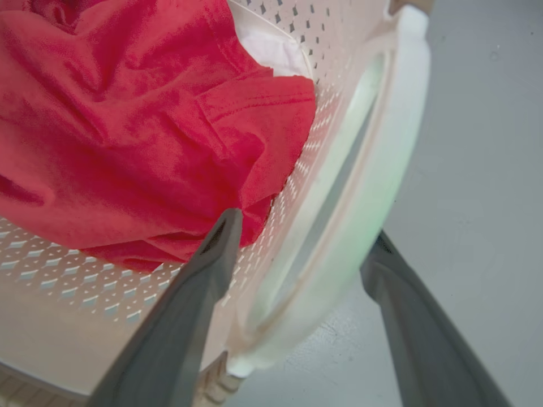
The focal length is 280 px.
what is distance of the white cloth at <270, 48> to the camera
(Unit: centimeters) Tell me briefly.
22.1 centimeters or so.
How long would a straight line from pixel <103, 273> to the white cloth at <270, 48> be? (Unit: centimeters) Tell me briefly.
About 19.9 centimeters.
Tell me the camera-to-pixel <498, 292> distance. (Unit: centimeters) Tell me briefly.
Pixel <498, 292> sits about 25.1 centimeters away.
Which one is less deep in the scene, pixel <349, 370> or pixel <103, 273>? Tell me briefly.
The closer one is pixel <103, 273>.
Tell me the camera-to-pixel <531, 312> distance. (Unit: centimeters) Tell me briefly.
24.9 centimeters or so.
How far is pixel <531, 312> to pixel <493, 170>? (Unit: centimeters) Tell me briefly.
Approximately 14.7 centimeters.
